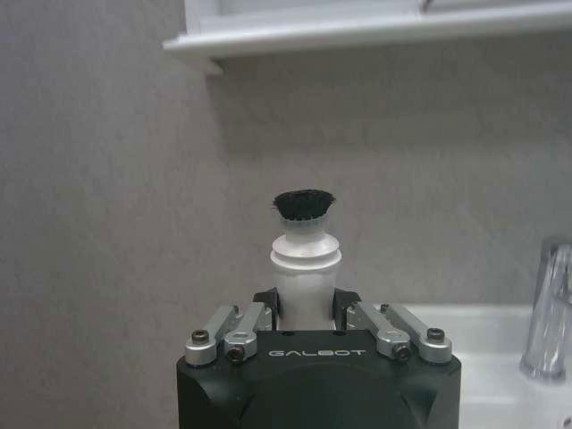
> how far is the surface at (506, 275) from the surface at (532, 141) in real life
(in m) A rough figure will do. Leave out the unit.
0.19
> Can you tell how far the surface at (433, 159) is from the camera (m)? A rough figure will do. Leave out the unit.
0.49
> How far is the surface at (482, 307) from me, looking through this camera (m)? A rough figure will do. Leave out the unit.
0.51
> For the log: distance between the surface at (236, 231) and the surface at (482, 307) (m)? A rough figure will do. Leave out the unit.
0.38
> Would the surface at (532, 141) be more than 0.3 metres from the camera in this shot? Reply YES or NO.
YES
